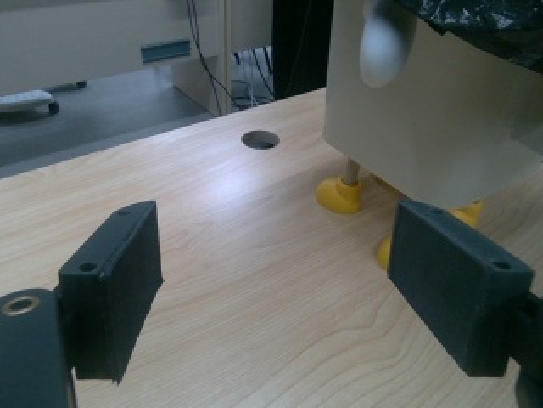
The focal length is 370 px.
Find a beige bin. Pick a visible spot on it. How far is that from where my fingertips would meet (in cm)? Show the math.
Where the fingertips would meet: at (269, 228), depth ≈ 11.4 cm
Beige bin: at (453, 131), depth ≈ 21.9 cm
Forward = object depth - fingertip depth = 21.9 - 11.4 = 10.5 cm
Right of the fingertips ≈ 11.9 cm
Down from the fingertips ≈ -5.1 cm
Total distance = √(forward² + right² + down²) = √(10.5² + 11.9² + (-5.1)²) = 16.7 cm
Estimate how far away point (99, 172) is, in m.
0.410
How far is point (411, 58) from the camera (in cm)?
21.9
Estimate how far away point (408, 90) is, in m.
0.230
